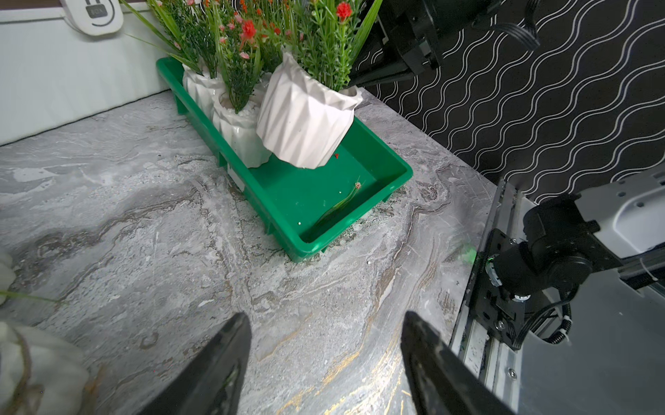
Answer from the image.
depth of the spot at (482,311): 32.8 cm
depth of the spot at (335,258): 31.8 cm
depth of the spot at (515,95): 49.6 cm
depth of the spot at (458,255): 39.0 cm
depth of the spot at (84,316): 20.8 cm
